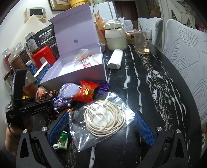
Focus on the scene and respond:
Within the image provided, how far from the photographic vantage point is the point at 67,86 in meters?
0.200

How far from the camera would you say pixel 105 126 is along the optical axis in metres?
0.126

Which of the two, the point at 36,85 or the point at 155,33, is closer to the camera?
the point at 36,85

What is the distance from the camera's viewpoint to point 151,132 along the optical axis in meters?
0.062

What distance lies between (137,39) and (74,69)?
302 millimetres

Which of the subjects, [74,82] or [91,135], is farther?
[74,82]

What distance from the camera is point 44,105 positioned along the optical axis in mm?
144

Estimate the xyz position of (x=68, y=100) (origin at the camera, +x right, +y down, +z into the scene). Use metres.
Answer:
(-0.081, 0.029, 0.180)

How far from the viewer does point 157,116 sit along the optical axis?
0.124 meters

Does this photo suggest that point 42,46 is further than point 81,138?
Yes

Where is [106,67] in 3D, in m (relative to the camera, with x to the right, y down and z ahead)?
(0.015, -0.075, 0.277)

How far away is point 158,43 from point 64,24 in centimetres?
58.6

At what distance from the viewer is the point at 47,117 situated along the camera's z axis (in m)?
0.184

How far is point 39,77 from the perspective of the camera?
0.726 feet

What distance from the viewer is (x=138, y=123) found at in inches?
3.78

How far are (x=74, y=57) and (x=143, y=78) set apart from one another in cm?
31.2

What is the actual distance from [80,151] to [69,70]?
306mm
